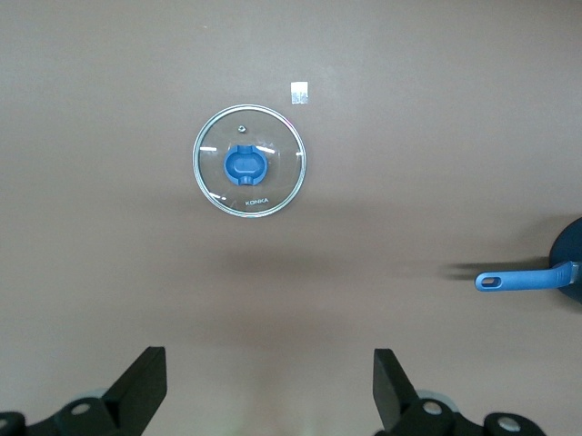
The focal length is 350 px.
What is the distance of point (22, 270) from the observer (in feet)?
1.883

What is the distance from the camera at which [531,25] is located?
0.504m

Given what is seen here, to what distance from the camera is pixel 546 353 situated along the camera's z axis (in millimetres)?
634

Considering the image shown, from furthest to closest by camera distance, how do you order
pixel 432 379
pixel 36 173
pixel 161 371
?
pixel 432 379
pixel 36 173
pixel 161 371

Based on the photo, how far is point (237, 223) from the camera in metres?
0.564

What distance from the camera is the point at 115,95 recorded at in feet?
1.683

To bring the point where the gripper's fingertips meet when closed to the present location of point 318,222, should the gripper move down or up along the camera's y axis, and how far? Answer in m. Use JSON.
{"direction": "up", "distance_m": 0.062}

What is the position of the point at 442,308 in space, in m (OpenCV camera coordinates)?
(0.257, 0.150, 0.607)

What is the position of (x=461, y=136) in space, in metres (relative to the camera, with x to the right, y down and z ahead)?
(0.258, -0.131, 0.539)

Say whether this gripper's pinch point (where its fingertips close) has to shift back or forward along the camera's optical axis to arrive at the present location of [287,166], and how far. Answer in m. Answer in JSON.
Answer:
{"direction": "forward", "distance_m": 0.378}

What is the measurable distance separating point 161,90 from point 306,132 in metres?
0.220

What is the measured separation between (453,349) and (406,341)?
89 mm

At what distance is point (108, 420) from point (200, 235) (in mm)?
479

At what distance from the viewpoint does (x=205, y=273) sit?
583 mm

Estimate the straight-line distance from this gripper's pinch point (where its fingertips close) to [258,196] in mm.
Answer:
403

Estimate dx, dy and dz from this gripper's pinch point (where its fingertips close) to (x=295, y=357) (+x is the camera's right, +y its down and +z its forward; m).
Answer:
(0.013, 0.178, 0.460)

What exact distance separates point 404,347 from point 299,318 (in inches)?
7.70

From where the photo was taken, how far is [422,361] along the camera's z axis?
2.072 feet

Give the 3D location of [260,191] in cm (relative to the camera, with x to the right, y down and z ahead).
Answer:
(-5.2, -4.8, 54.9)

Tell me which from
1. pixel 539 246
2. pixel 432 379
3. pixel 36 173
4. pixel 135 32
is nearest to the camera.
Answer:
pixel 135 32

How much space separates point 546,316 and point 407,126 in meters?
0.424

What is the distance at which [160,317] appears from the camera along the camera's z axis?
23.60 inches

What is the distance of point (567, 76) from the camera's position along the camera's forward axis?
20.54 inches

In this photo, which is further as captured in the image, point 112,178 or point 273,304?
point 273,304

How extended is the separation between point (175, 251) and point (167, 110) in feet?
0.720

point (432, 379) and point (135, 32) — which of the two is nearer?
point (135, 32)

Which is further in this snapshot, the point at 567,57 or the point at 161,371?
the point at 567,57
